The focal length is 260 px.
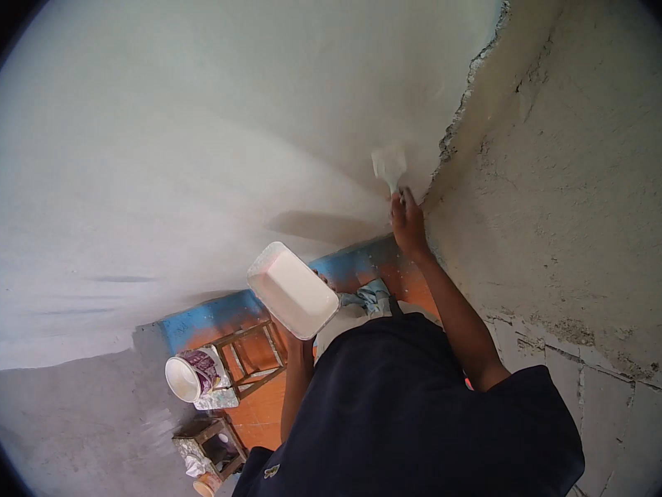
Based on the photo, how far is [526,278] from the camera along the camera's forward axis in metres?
0.576

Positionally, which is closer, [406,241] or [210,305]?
[406,241]

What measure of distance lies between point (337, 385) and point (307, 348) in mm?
170

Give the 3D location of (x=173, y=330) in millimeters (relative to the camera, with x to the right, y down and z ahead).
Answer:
(-1344, 673, 1782)

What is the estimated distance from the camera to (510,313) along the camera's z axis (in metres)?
0.730

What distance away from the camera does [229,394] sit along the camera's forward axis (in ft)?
3.001

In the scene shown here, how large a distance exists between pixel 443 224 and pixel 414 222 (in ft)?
2.529

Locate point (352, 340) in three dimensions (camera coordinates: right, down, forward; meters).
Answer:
(0.042, 0.183, 0.482)

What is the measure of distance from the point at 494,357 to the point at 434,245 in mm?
1109

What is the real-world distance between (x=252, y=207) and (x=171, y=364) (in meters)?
0.774

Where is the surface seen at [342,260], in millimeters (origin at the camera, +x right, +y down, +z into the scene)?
(67, 71, 1550)

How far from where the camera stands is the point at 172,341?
5.780 ft

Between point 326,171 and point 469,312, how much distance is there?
377mm

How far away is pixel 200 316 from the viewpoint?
179.1 centimetres

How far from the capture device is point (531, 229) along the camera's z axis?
471 mm

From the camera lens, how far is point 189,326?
176.4 centimetres

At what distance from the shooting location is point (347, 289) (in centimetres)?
150.9

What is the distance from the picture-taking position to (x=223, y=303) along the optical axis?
5.705ft

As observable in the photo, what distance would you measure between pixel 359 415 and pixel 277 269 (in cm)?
36.3
